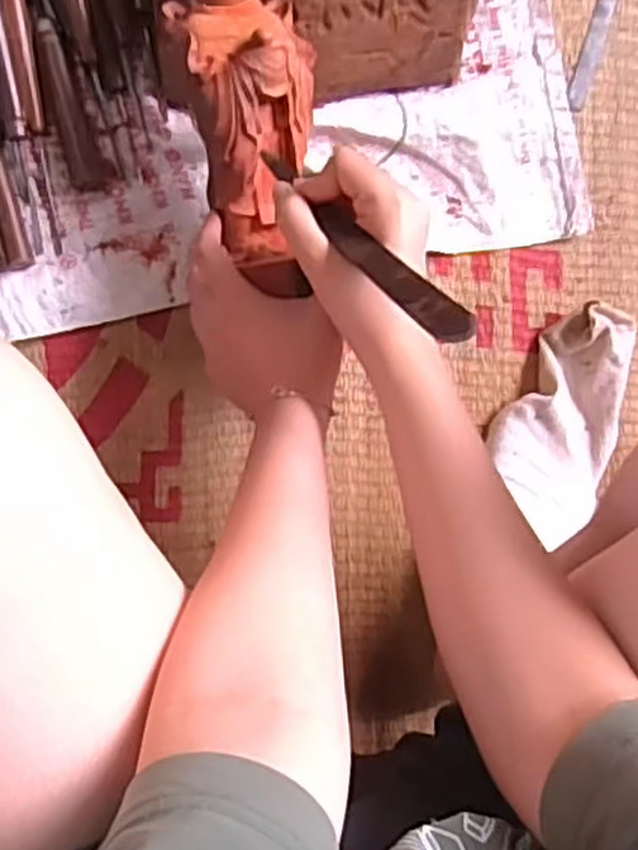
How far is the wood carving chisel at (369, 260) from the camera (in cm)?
44.5
